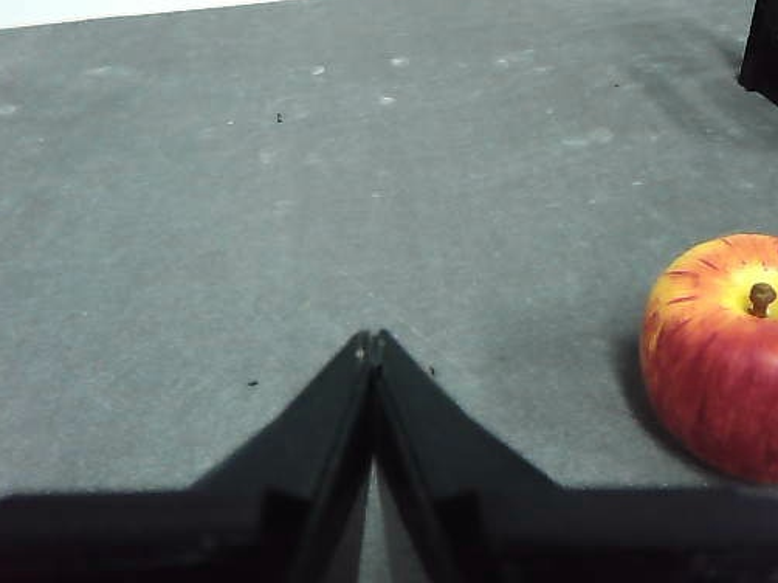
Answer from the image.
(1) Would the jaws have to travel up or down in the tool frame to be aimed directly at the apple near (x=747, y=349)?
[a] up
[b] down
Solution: b
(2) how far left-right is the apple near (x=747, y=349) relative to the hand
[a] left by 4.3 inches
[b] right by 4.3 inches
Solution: b
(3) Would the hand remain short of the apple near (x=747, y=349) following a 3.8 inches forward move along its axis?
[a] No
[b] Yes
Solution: a
